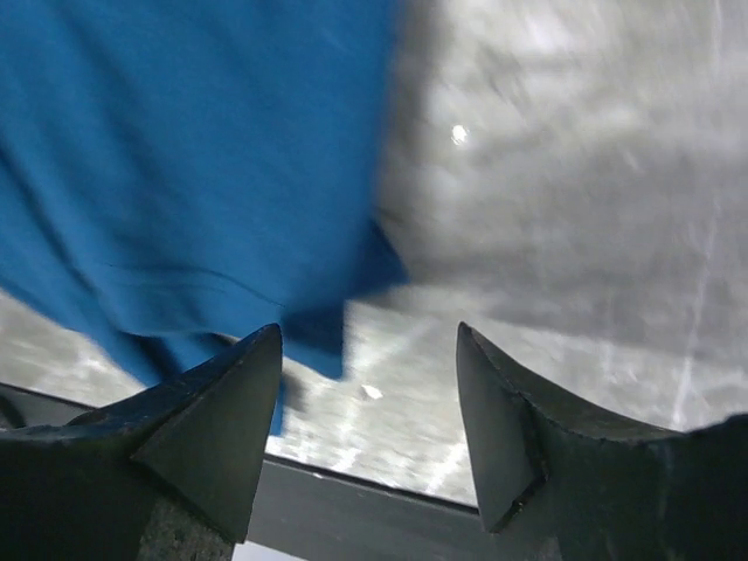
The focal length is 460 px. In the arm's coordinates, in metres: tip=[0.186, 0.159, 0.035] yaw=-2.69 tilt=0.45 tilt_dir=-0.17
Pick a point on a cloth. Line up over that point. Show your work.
Cloth: pixel (174, 152)
Going straight down, the gripper lands at: (392, 294)
Error right in the image ≈ -0.068 m
Error up in the image ≈ 0.051 m
Image right, in the arm's axes = (cos(yaw), sin(yaw)) = (cos(-2.69), sin(-2.69)) = (-0.900, -0.436)
Image up, in the arm's axes = (-sin(yaw), cos(yaw)) = (0.436, -0.900)
Move = error right × image right + error up × image up = -0.068 × (-0.900, -0.436) + 0.051 × (0.436, -0.900) = (0.083, -0.016) m
Target = tip + move = (0.186, 0.159) + (0.083, -0.016) = (0.269, 0.143) m
Distance to move = √(0.083² + (-0.016)²) = 0.085 m
Lined up before the move (within 0.02 m)? 0.085 ≥ 0.02, so no
